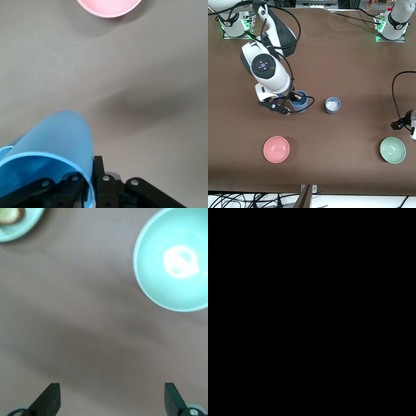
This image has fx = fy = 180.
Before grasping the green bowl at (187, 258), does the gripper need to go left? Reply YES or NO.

NO.

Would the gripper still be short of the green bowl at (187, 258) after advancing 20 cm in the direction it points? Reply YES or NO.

NO.

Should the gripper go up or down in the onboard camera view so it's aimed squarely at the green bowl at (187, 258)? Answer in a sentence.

To line up on the green bowl at (187, 258), the camera view shows the gripper should go up.

